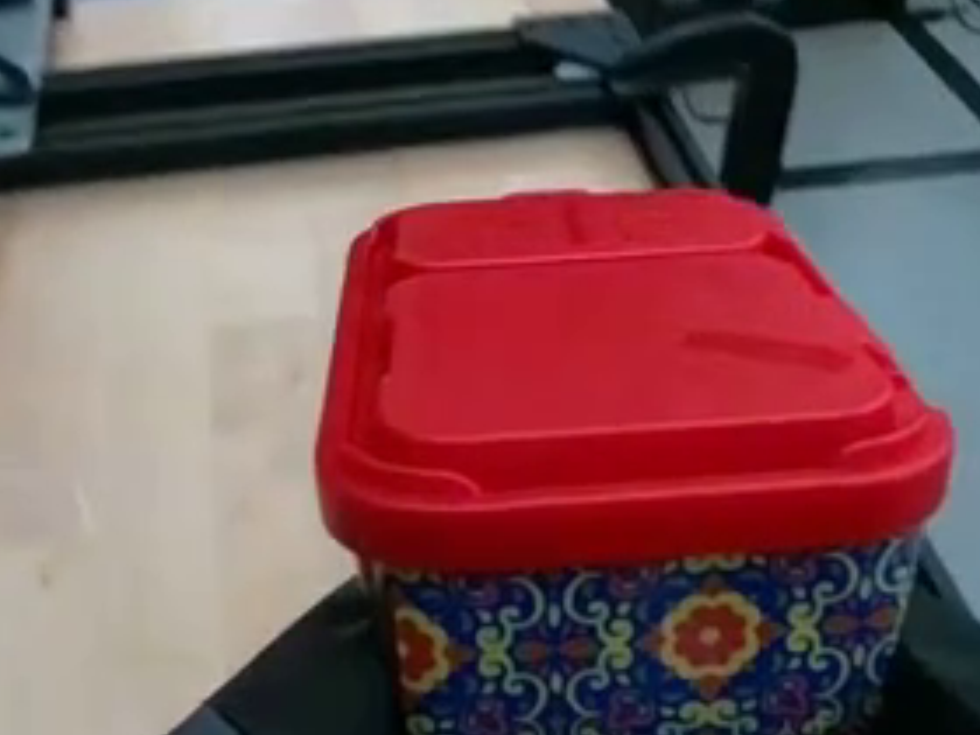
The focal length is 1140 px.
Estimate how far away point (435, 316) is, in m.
0.096
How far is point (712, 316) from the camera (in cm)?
9.3
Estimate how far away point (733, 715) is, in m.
0.085
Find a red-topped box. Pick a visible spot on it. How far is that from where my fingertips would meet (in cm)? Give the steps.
Where the fingertips would meet: at (625, 609), depth: about 10.9 cm
Red-topped box: at (638, 449), depth: about 7.9 cm
Forward = object depth - fingertip depth = 7.9 - 10.9 = -3.0 cm
Right of the fingertips: about -0.2 cm
Down from the fingertips: about -1.6 cm
Distance = sqrt(forward^2 + right^2 + down^2) = sqrt((-3.0)^2 + (-0.2)^2 + (-1.6)^2) = 3.4 cm
